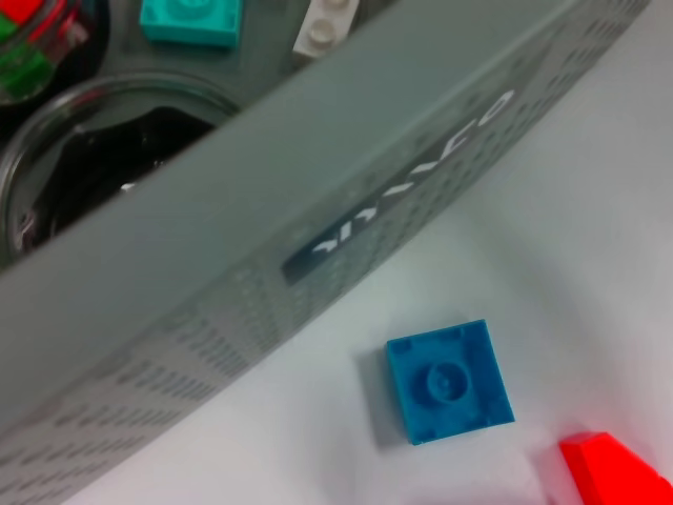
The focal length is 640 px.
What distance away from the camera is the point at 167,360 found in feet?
0.334

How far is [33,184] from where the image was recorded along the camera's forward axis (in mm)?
164

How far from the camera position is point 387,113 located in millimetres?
55

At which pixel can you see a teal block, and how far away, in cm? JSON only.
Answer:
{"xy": [189, 18], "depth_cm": 21.5}

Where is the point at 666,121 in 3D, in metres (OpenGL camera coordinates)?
(0.117, 0.047, -0.225)

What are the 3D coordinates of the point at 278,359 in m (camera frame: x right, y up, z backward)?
(-0.016, -0.032, -0.201)

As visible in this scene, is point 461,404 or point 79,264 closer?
point 79,264

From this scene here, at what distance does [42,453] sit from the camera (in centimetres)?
10.3

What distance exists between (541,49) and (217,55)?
145mm

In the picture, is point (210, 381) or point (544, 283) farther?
point (544, 283)

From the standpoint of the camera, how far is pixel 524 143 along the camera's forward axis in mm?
221

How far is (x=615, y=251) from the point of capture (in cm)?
21.3

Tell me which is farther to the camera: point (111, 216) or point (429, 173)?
point (429, 173)

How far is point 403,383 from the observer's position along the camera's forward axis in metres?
0.194

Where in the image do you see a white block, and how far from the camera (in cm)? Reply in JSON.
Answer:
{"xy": [331, 22], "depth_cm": 21.5}

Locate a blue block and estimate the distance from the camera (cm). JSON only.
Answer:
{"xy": [451, 380], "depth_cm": 19.5}

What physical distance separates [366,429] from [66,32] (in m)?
0.147

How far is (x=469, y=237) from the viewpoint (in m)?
0.213

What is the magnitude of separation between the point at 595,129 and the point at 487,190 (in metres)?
0.045

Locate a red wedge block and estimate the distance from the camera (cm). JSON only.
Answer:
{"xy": [615, 473], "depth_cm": 18.5}

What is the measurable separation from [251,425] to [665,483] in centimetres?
12.2
